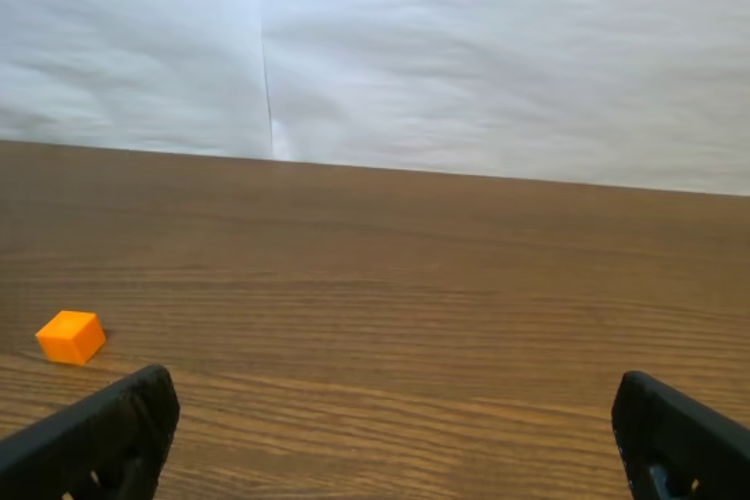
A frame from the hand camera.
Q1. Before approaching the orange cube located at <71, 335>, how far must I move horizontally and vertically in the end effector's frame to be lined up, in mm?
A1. Move the gripper 225 millimeters left and 123 millimeters down.

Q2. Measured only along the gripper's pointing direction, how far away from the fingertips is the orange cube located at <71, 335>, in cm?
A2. 17.1 centimeters from the fingertips.

